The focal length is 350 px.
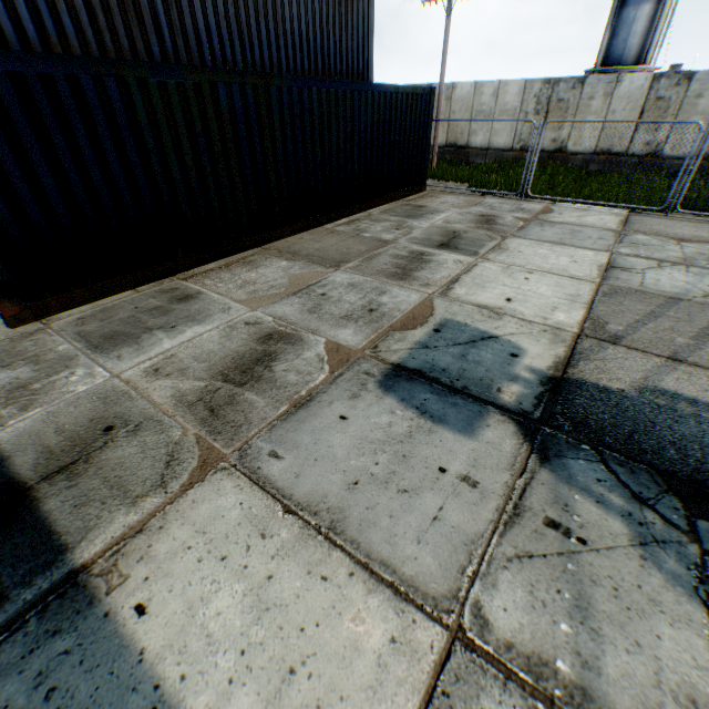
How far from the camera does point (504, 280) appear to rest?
20.0 ft

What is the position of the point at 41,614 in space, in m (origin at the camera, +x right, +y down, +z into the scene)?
(-1.83, 1.52, 2.08)

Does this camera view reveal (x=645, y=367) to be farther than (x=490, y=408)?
Yes

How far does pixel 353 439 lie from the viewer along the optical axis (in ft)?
10.4

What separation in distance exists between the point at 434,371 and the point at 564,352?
1.67 metres

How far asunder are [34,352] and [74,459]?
224 cm

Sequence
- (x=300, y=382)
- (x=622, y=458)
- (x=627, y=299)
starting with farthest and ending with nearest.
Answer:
1. (x=627, y=299)
2. (x=300, y=382)
3. (x=622, y=458)

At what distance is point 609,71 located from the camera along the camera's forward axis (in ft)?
87.8

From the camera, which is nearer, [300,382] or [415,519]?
[415,519]

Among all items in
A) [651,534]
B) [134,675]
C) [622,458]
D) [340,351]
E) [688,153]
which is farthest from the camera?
[688,153]

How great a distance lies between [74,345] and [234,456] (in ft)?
10.1

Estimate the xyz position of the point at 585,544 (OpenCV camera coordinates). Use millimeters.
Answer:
(1560, 1283, 2395)

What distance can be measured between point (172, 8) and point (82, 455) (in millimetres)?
8989

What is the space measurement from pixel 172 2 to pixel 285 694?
35.5 ft

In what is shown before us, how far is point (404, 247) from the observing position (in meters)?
7.62

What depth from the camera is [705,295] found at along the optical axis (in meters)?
5.59

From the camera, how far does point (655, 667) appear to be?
1.87 m

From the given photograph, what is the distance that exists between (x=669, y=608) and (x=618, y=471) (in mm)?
1006

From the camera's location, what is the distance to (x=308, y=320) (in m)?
4.98

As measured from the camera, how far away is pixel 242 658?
75.0 inches

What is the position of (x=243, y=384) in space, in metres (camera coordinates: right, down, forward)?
(-1.20, 0.33, 3.81)

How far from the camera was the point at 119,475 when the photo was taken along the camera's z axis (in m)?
2.87

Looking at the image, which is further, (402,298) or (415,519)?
(402,298)
